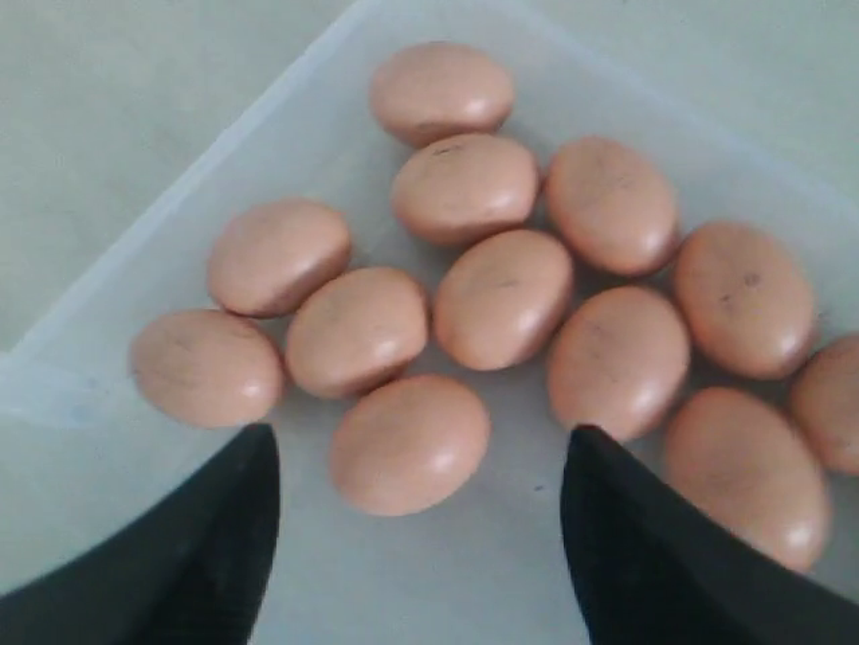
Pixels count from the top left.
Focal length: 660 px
How far ahead of the fingertips, in the direction they point, is the speckled brown egg seen at (207, 368)?
A) 10.4 cm
B) 6.2 cm
C) 3.7 cm
D) 2.2 cm
A)
For alignment with the speckled brown egg seen at (207, 368), is a left correction of the hand required?
A) Yes
B) No
A)
